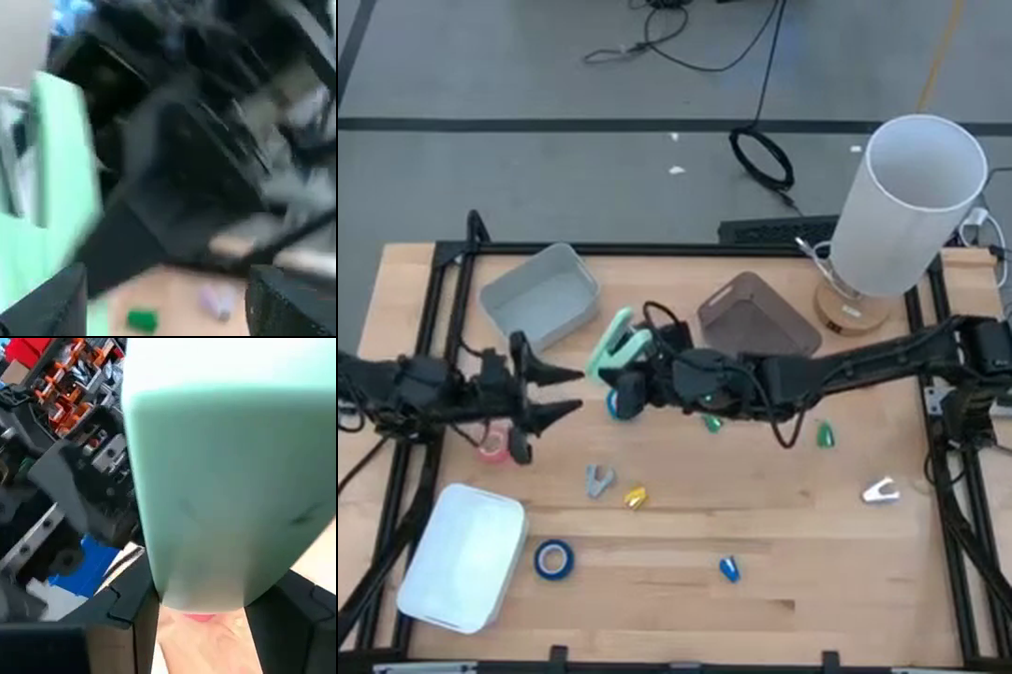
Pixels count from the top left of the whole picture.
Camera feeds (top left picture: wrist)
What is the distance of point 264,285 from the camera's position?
3.72 inches

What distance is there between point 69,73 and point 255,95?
8.9cm

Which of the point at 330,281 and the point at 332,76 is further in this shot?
the point at 330,281

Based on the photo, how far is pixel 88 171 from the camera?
17.0cm

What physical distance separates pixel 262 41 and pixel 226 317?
1.615ft

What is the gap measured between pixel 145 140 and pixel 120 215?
0.108 ft

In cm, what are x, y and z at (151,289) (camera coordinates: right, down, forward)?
(-2.6, 17.6, 63.3)

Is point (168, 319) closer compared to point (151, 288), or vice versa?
point (168, 319)

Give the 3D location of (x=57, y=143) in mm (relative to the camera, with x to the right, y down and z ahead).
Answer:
(-41, -9, 161)

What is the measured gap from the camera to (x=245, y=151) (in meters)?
0.173

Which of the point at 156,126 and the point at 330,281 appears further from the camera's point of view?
the point at 330,281

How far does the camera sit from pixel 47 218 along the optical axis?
0.150 meters

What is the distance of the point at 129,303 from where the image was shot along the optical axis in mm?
584

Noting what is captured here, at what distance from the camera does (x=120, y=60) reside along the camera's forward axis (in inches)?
8.09

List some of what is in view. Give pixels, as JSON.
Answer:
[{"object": "stapler", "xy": [16, 182]}]

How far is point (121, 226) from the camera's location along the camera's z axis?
147mm

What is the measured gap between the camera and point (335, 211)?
69.0 cm

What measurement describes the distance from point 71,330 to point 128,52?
5.80 inches
